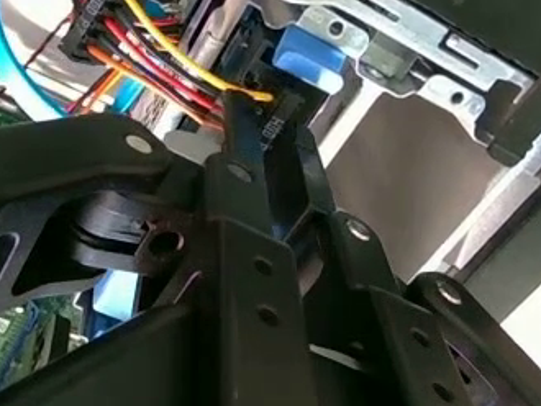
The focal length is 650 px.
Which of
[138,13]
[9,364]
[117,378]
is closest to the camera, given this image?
[117,378]

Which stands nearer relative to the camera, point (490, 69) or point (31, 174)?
point (31, 174)

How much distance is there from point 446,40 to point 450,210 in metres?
0.060

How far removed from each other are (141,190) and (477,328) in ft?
0.203

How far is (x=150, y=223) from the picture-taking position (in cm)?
10.9

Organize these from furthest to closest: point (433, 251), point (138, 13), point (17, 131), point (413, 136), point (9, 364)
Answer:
point (9, 364), point (413, 136), point (433, 251), point (138, 13), point (17, 131)

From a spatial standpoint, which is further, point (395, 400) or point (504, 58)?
point (504, 58)

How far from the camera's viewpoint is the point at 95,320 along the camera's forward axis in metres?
0.188

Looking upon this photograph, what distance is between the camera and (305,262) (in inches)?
4.87

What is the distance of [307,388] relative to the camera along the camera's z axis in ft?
0.251

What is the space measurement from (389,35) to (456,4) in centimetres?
2.3

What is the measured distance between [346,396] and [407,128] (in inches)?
7.12

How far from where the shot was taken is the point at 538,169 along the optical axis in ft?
0.535

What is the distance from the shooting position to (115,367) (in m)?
0.074

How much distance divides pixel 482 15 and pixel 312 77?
0.038m

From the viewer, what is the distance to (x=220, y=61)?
164mm

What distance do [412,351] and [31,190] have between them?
57 millimetres

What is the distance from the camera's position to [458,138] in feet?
0.689

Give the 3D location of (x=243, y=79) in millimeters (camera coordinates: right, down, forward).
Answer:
(-7, -30, 158)

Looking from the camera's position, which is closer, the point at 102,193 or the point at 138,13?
the point at 102,193

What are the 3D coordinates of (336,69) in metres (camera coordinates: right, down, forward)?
(0.015, -0.031, 0.151)

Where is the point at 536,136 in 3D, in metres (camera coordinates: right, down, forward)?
(0.062, -0.016, 0.157)

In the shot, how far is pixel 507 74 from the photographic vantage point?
0.484 feet
